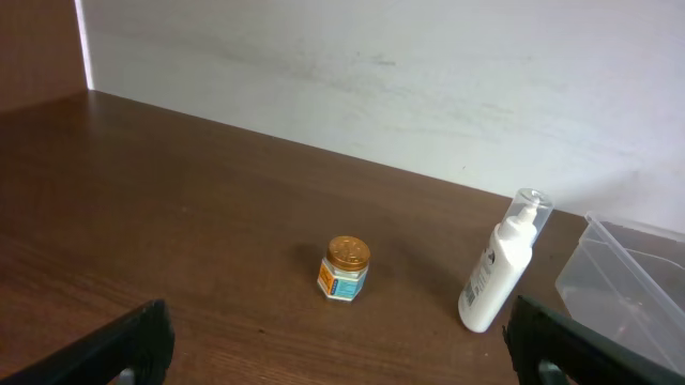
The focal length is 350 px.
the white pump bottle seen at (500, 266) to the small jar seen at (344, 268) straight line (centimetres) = 13.0
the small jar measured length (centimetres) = 5.9
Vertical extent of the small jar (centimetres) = 5.2
